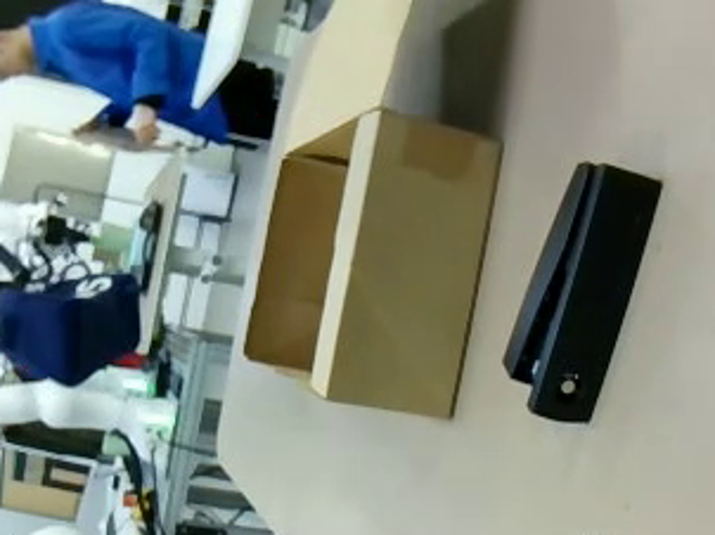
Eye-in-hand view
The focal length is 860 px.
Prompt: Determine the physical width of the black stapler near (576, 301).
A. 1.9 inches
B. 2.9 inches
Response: A.

